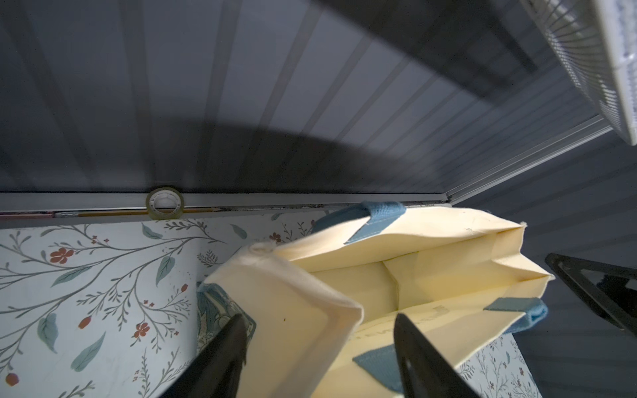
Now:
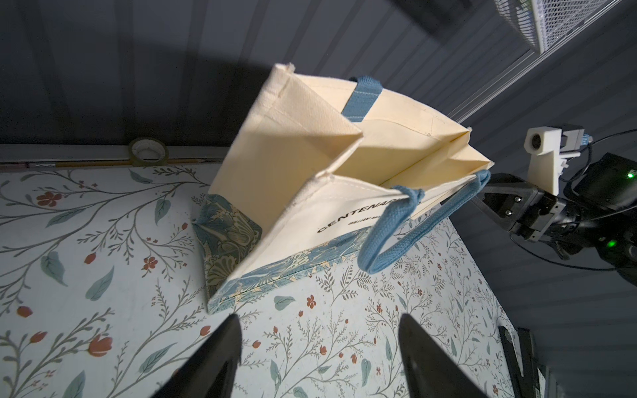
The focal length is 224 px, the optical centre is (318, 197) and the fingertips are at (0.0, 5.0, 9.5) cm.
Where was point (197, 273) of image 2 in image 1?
[187, 344]
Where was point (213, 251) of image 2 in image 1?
[209, 327]
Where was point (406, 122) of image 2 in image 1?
[440, 222]
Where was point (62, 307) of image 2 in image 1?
[47, 377]
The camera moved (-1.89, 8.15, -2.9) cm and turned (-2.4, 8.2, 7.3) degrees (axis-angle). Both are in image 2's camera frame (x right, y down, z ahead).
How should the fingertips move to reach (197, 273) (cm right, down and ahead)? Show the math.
In image 1: (187, 344)
Lens distortion: small
Corrected for the turn = (187, 344) rotated by (2.4, -8.2, -7.3) degrees = (166, 362)
Shift in y = 362 - 273 = 89 px
Pixels from centre = 362 - 197 = 165 px
Depth = (focal length × move down - pixels from centre × move ahead) / shift = (224 × 8.15 - 165 × (-2.9)) / 89 = (1825.6 - (-478.5)) / 89 = 2304.1 / 89 = 25.9 cm
Right of the camera ≈ -14.0 cm
Down from the camera ≈ 8.2 cm
Offset = (right, down, depth) - fingertips = (-14.0, 8.2, 25.9) - (0.0, 5.0, 9.5) = (-14.0, 3.2, 16.4) cm
If I closed now, would that point be between the fingertips? no
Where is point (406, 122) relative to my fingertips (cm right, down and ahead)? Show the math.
In image 1: (440, 222)
Lens distortion: small
Corrected for the turn = (440, 222) rotated by (2.4, -8.2, -7.3) degrees = (402, 199)
Shift in y = 199 - 122 = 77 px
Pixels from centre = 199 - 197 = 2 px
Depth = (focal length × move down - pixels from centre × move ahead) / shift = (224 × 8.15 - 2 × (-2.9)) / 77 = (1825.6 - (-5.8)) / 77 = 1831.4 / 77 = 23.8 cm
Right of the camera ≈ 9.4 cm
Down from the camera ≈ -7.6 cm
Offset = (right, down, depth) - fingertips = (9.4, -7.6, 23.8) - (0.0, 5.0, 9.5) = (9.4, -12.6, 14.3) cm
If I closed now, would that point be between the fingertips? no
